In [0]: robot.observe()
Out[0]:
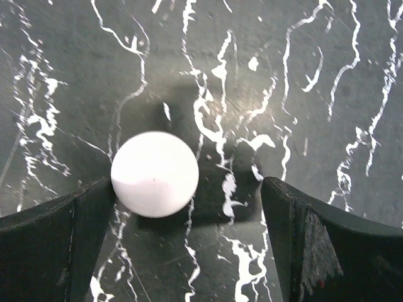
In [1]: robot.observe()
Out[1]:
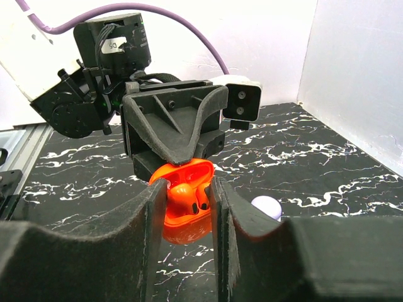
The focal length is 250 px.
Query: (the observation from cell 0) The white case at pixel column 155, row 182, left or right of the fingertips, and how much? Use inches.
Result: left: 0.7
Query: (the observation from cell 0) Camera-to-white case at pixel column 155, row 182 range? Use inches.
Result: 5.3
